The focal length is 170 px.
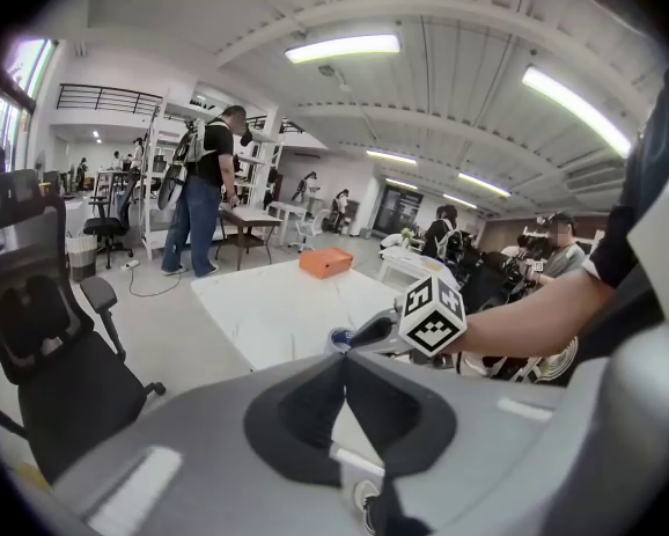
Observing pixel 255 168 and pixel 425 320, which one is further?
pixel 255 168

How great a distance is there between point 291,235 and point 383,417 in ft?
13.07

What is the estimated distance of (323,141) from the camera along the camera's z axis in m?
4.05

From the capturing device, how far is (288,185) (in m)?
5.61

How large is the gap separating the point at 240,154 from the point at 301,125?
1927mm

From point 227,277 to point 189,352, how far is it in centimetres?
84.7

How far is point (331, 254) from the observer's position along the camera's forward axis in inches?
33.39

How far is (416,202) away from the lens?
4.68 metres

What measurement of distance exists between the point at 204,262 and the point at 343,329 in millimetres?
1813

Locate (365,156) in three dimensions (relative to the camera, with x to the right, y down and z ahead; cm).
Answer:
(88.9, -326.1, 457.2)

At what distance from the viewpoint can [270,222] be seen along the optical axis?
2.02 m

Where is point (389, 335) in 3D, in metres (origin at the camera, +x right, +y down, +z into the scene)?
(0.089, 0.109, 0.266)

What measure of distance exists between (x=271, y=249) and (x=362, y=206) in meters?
3.17

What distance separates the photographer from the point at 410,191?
15.368 feet

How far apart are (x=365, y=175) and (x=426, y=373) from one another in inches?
214.38

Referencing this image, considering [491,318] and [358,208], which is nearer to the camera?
[491,318]

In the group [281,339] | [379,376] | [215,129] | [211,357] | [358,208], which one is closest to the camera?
[379,376]

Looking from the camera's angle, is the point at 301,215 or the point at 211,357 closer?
the point at 211,357

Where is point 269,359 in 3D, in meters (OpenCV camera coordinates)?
(-0.132, 0.184, 0.317)

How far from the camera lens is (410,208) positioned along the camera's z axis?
478.2 cm

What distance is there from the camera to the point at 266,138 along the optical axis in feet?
8.06

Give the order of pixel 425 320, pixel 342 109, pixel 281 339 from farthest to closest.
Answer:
pixel 342 109 > pixel 281 339 > pixel 425 320

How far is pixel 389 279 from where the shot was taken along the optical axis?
1544mm
